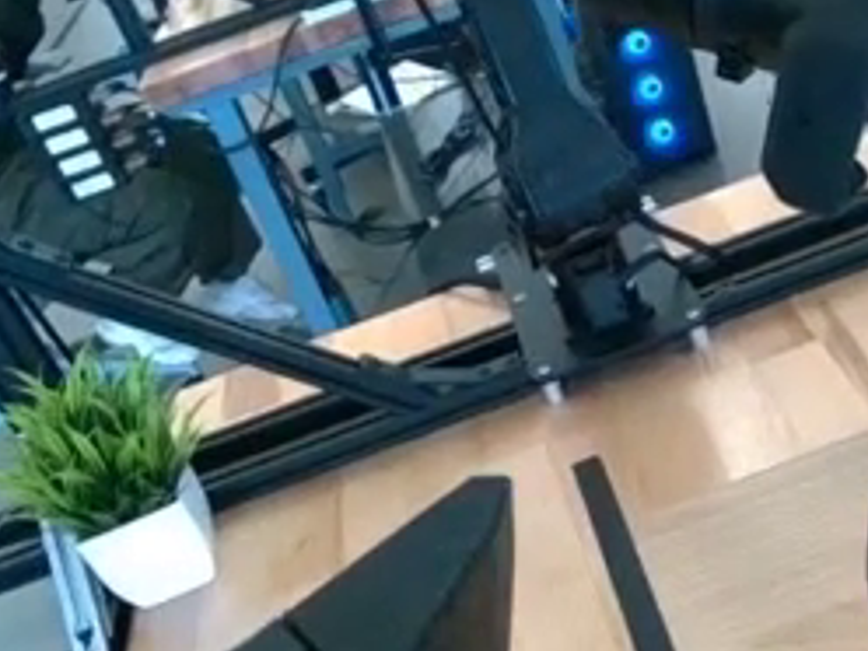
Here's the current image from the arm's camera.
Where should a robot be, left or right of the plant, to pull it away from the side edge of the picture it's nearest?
Right

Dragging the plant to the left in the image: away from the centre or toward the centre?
Away from the centre

